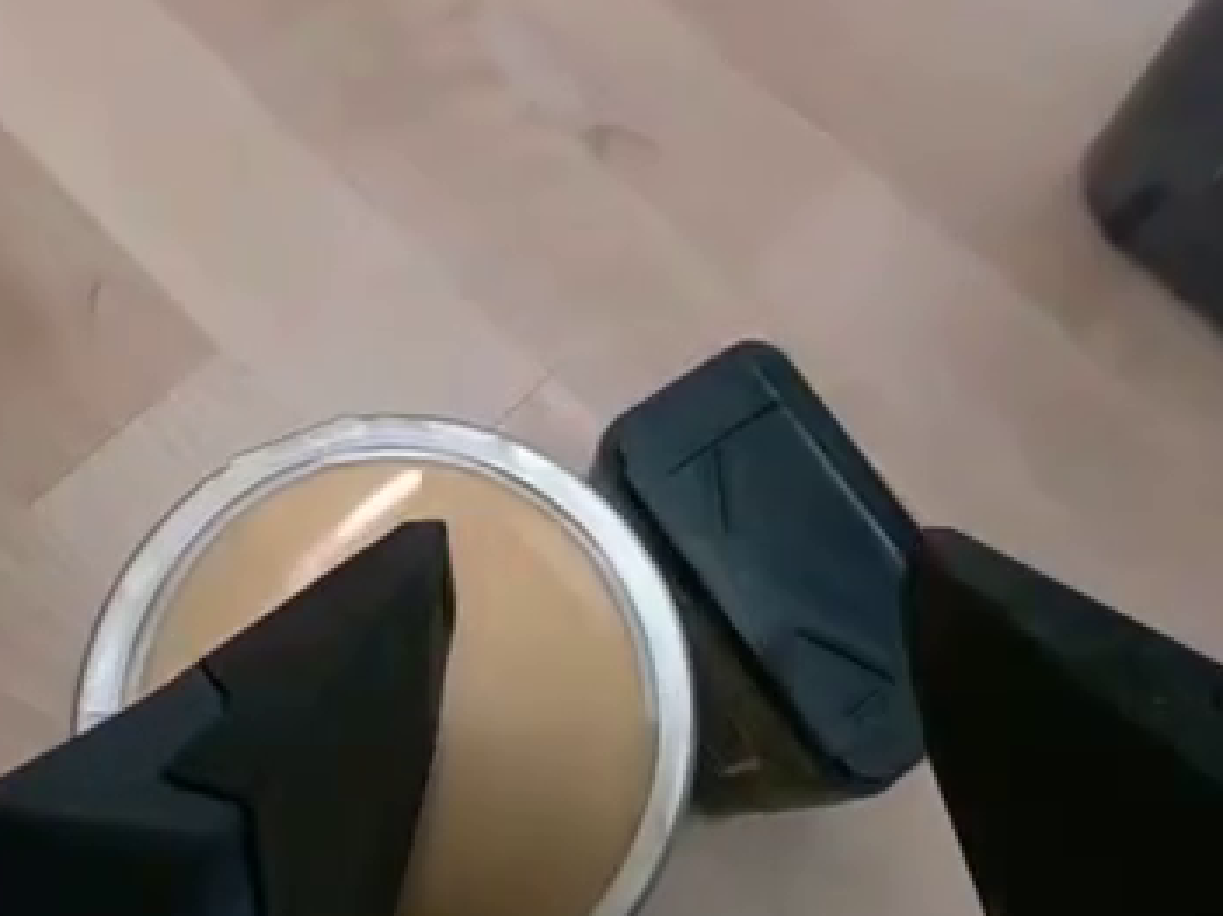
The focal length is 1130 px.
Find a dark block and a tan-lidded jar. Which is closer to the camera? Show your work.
Dark block: pixel (771, 562), depth ≈ 14.7 cm
Tan-lidded jar: pixel (545, 694), depth ≈ 10.4 cm
Comparison: 10.4 < 14.7
Closer to the camera: tan-lidded jar
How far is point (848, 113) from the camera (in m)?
0.277
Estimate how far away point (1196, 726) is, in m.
0.067
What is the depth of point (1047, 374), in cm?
25.5
